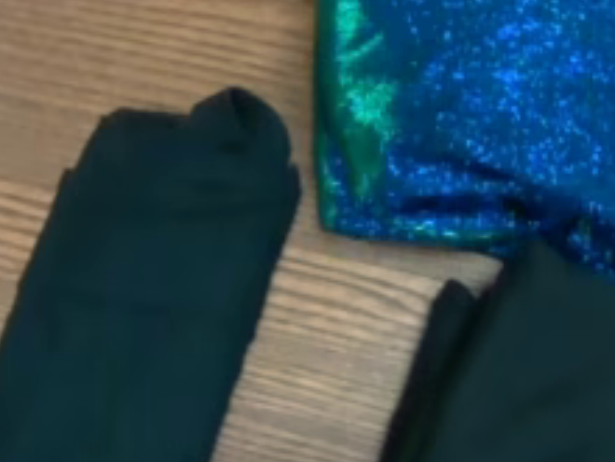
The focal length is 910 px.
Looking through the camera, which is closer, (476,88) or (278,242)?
(476,88)

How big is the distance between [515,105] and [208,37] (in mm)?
169

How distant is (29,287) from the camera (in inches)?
15.53

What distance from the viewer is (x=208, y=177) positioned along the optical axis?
387 mm

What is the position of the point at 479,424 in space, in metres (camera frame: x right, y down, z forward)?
(0.064, 0.072, 0.334)

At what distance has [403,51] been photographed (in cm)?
36.5

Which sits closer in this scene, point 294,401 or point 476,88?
point 476,88

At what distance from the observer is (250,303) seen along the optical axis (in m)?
0.39

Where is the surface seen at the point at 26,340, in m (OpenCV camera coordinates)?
(-0.105, 0.042, 0.387)

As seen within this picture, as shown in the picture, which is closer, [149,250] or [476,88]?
[476,88]

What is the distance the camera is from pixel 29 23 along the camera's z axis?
1.525ft

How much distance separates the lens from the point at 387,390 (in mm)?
390

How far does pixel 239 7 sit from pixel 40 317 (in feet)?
0.57

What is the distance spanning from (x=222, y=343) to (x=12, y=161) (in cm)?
13.4

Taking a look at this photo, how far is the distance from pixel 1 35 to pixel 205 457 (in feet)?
0.73

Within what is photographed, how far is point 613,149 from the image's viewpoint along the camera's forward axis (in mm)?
352

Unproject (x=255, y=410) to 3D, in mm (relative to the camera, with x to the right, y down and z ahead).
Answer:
(-20, 75, 394)

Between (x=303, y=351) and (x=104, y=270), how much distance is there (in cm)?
8.5

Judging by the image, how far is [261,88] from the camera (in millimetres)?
443

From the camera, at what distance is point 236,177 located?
387 mm

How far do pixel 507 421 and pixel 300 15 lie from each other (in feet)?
0.74
